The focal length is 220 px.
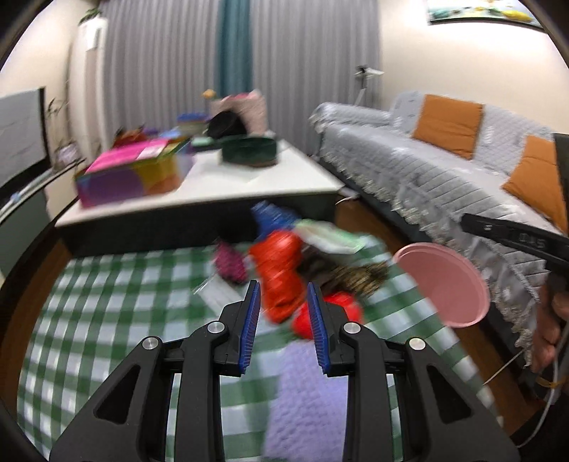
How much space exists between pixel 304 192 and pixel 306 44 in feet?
7.070

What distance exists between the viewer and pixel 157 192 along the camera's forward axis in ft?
1.102

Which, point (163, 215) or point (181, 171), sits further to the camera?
point (181, 171)

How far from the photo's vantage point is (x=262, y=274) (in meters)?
0.280

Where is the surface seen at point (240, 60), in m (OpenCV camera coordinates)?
(-0.400, -1.559, 1.515)

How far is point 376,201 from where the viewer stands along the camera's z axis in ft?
3.536

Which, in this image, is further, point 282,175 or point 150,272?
point 282,175

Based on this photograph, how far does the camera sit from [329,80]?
5.978 ft

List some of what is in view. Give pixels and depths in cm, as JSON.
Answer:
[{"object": "low white table", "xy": [221, 185], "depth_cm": 37.8}, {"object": "pink basket", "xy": [242, 107], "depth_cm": 73.9}, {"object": "dark patterned wrapper", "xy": [352, 275], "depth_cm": 27.5}, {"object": "green checked cloth", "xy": [107, 284], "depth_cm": 28.1}, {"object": "pink bin", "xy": [445, 284], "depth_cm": 44.1}, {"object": "orange-red wrapper", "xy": [279, 270], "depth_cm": 27.4}]

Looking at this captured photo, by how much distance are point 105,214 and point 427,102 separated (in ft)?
5.882

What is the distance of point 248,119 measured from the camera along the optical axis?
76.9cm

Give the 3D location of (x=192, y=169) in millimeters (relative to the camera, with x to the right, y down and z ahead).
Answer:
(-217, -146, 469)

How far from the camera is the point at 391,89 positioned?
67.10 inches

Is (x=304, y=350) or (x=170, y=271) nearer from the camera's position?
(x=304, y=350)

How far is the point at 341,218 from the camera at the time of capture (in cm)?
112.9

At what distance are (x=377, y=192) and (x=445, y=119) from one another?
0.773 meters

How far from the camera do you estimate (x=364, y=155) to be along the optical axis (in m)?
1.113

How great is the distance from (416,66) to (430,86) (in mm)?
283
